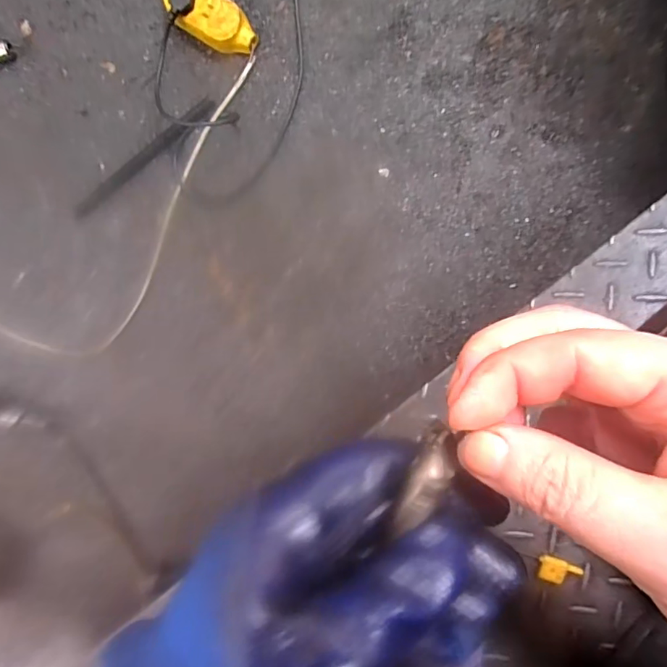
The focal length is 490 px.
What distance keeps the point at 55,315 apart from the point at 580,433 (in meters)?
0.74

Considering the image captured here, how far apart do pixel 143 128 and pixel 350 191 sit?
0.29 m

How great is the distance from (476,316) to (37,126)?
2.168ft

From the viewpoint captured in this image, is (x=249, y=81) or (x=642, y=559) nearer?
(x=642, y=559)

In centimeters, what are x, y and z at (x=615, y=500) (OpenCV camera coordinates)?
(7.6, 4.5, 13.6)

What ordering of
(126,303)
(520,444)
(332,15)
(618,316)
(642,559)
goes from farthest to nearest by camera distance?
(126,303), (332,15), (618,316), (520,444), (642,559)

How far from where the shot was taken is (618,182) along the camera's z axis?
62.4cm

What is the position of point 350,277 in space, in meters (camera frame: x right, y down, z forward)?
(0.024, -0.077, 0.666)

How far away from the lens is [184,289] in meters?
0.70

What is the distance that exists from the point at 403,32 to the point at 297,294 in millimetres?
366

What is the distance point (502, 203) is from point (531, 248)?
69 mm

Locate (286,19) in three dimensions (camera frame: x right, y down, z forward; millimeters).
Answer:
(-62, -410, 626)

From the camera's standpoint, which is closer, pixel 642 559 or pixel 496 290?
pixel 642 559

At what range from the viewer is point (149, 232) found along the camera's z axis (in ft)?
2.26

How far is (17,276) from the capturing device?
73.0 centimetres

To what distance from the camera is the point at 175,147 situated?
64.9 centimetres

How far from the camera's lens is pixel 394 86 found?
0.63 m

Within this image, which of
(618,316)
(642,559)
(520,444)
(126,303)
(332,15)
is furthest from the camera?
(126,303)

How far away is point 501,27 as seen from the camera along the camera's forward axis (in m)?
0.61

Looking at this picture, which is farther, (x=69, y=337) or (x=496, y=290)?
(x=69, y=337)

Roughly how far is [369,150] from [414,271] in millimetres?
171

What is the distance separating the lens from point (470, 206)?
2.084 feet

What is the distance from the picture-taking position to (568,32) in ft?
2.01
